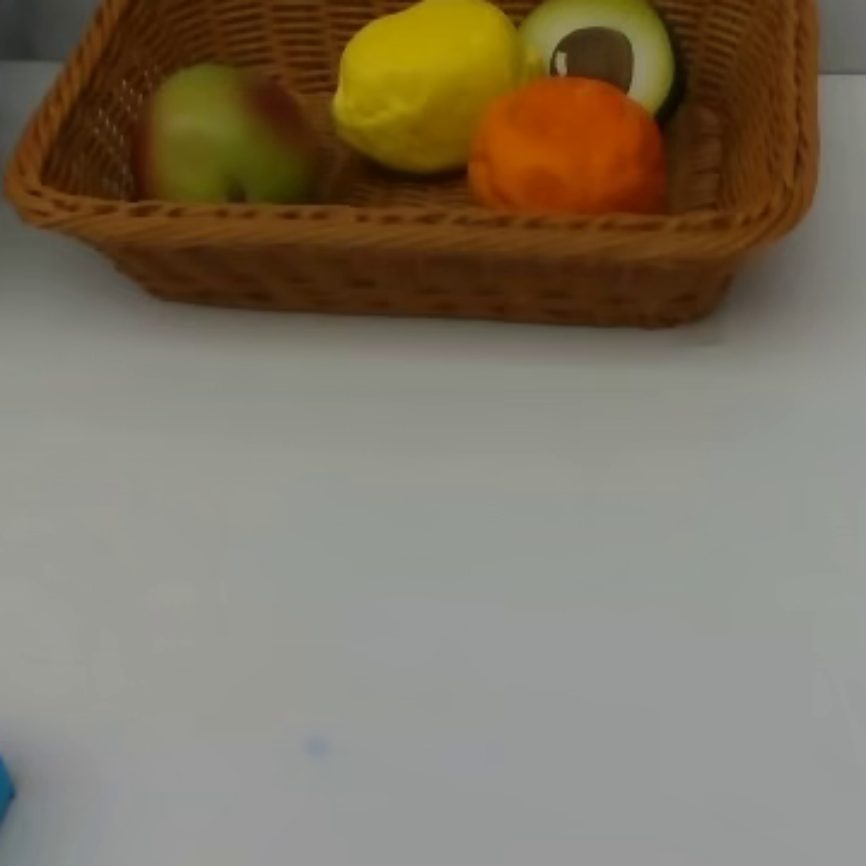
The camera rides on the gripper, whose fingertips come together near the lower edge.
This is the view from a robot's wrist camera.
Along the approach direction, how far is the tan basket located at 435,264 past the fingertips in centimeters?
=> 41.1 cm
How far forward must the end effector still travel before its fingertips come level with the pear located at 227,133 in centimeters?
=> 43.4 cm
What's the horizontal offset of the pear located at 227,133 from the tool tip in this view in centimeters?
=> 10.2 cm left
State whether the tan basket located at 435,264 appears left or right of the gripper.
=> left
